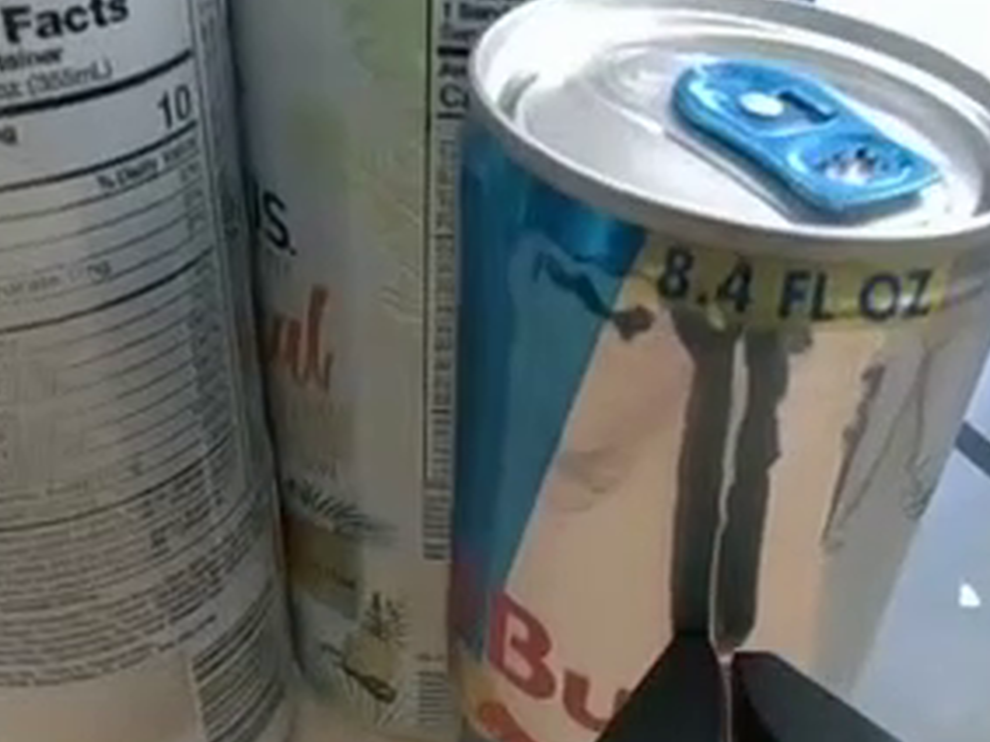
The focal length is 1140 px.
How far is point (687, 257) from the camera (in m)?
0.087
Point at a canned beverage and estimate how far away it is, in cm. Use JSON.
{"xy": [750, 180], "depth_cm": 9.2}
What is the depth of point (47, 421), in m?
0.121
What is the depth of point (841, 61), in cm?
11.2
